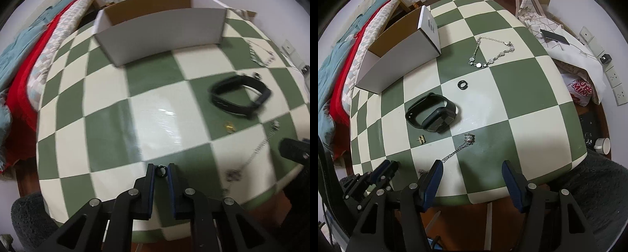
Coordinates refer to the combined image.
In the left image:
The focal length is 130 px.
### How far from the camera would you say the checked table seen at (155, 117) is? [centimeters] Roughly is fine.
About 14 cm.

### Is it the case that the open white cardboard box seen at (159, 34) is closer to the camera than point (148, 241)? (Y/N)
N.

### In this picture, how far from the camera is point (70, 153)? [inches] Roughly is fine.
About 6 in.

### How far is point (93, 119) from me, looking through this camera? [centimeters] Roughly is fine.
About 16 cm.

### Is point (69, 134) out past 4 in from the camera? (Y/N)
Y.

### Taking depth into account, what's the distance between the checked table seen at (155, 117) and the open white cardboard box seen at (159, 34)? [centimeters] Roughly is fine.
About 11 cm.

